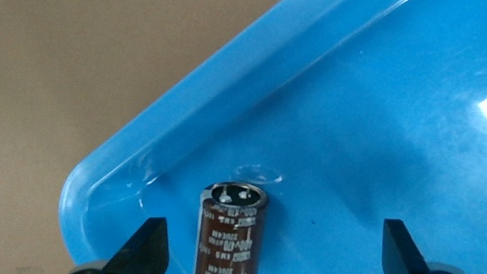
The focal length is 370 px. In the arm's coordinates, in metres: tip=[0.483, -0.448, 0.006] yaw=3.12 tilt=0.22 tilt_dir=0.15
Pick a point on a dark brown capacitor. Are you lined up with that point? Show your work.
Dark brown capacitor: at (232, 244)
Going straight down, the gripper lands at: (282, 226)
Error right in the image ≈ -0.014 m
Error up in the image ≈ 0.005 m (measured parallel to the ground, though from here the point appears below the landing spot)
Image right, in the arm's axes = (cos(yaw), sin(yaw)) = (cos(3.12), sin(3.12)) = (-1.000, 0.022)
Image up, in the arm's axes = (-sin(yaw), cos(yaw)) = (-0.022, -1.000)
Move = error right × image right + error up × image up = -0.014 × (-1.000, 0.022) + 0.005 × (-0.022, -1.000) = (0.014, -0.005) m
New position = tip + move = (0.483, -0.448) + (0.014, -0.005) = (0.497, -0.453) m
Length of the move = √(0.014² + (-0.005)²) = 0.015 m
Lined up (within 0.02 m)? 0.015 < 0.02, so yes
